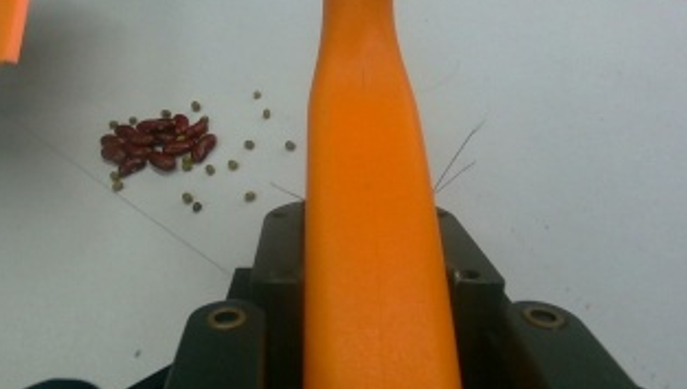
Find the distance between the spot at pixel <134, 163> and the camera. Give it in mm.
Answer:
Approximately 237 millimeters.
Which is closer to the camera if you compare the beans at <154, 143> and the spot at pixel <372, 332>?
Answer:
That would be the spot at pixel <372, 332>.
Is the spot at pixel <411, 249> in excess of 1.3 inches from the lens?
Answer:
yep
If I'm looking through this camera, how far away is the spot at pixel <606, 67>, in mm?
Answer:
The spot at pixel <606, 67> sits about 273 millimeters away.
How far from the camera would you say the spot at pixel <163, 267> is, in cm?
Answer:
It's about 20.4 centimeters away.
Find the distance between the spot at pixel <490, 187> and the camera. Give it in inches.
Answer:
Somewhere near 8.9 inches.
